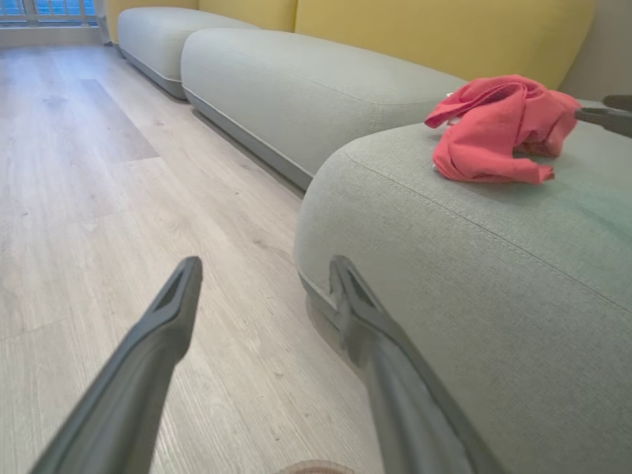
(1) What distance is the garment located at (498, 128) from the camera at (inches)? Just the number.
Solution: 14.7
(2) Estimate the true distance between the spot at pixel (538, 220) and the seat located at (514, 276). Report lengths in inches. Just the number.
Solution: 2.9
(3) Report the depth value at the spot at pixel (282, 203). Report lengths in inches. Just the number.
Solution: 38.1
